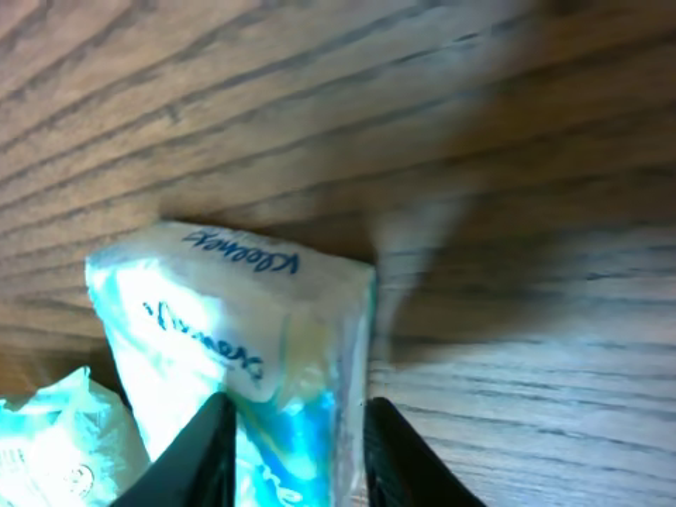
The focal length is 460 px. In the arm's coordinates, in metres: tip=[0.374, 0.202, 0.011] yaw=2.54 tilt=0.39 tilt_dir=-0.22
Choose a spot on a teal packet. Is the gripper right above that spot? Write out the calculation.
Teal packet: pixel (52, 441)
Spot straight below the gripper: (311, 419)
Offset right in the image ≈ -0.075 m
Offset up in the image ≈ -0.036 m
Image right, in the arm's axes = (cos(yaw), sin(yaw)) = (cos(2.54), sin(2.54)) = (-0.824, 0.566)
Image up, in the arm's axes = (-sin(yaw), cos(yaw)) = (-0.566, -0.824)
Move = offset right × image right + offset up × image up = -0.075 × (-0.824, 0.566) + (-0.036) × (-0.566, -0.824) = (0.082, -0.013) m
New position = tip + move = (0.374, 0.202) + (0.082, -0.013) = (0.456, 0.189) m
Length of the move = √(0.082² + (-0.013)²) = 0.083 m
Lined up (within 0.02 m)? 0.083 ≥ 0.02, so no
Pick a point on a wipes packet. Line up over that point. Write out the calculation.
Wipes packet: pixel (234, 310)
Spot straight below the gripper: (311, 419)
Offset right in the image ≈ -0.014 m
Offset up in the image ≈ 0.027 m
Image right, in the arm's axes = (cos(yaw), sin(yaw)) = (cos(2.54), sin(2.54)) = (-0.824, 0.566)
Image up, in the arm's axes = (-sin(yaw), cos(yaw)) = (-0.566, -0.824)
Move = offset right × image right + offset up × image up = -0.014 × (-0.824, 0.566) + 0.027 × (-0.566, -0.824) = (-0.004, -0.030) m
New position = tip + move = (0.374, 0.202) + (-0.004, -0.030) = (0.370, 0.172) m
Length of the move = √((-0.004)² + (-0.030)²) = 0.030 m
Lined up already (within 0.02 m)? 0.030 ≥ 0.02, so no
